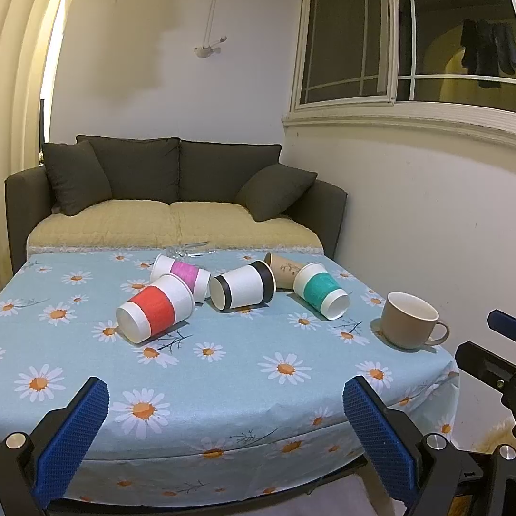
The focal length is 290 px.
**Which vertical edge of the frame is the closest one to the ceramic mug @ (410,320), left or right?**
Right.

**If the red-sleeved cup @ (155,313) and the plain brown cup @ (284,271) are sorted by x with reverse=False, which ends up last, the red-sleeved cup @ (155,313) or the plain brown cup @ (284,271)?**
The plain brown cup.

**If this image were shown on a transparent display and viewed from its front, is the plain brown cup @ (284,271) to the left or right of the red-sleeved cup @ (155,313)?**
Right.

